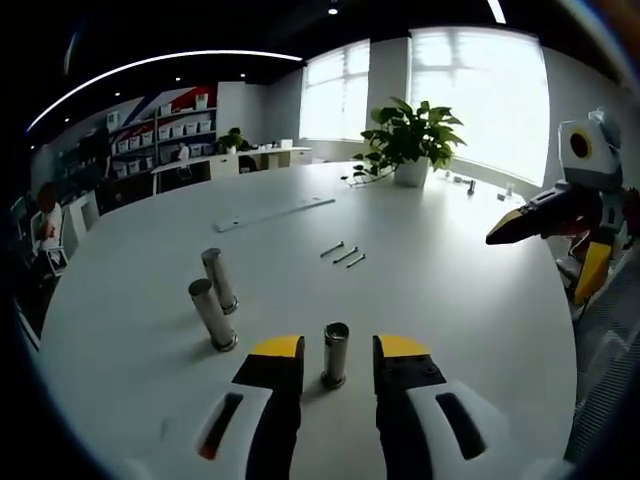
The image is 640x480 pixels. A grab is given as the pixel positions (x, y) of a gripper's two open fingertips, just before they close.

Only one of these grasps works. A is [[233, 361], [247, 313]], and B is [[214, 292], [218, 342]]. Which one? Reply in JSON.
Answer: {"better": "B", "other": "misses"}

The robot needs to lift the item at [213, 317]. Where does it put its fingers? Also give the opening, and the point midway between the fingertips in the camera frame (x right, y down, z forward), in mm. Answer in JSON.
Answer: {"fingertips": [[189, 325], [234, 306]], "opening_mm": 42, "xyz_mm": [-96, 57, 140]}

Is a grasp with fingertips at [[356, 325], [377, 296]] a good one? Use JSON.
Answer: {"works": false, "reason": "misses"}

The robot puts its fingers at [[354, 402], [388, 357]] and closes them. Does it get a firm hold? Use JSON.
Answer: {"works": false, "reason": "misses"}

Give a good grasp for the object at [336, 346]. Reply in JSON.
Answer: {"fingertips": [[307, 355], [362, 361]]}

